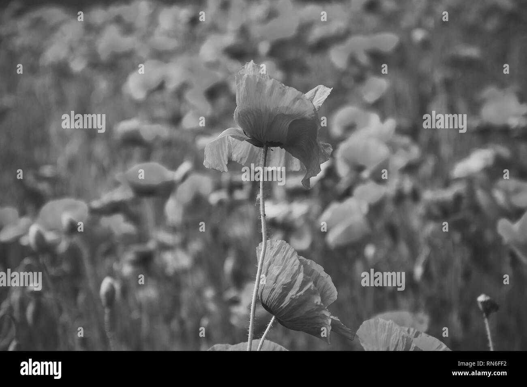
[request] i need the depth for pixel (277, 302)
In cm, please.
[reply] 57.0 cm
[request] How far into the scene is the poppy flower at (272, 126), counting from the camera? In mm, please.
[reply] 570 mm
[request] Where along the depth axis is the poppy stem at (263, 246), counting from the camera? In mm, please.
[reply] 538 mm
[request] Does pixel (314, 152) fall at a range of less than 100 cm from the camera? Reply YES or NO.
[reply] YES
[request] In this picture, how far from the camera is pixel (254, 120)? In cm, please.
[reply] 57.0 cm
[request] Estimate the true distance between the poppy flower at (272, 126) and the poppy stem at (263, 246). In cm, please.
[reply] 8.5 cm
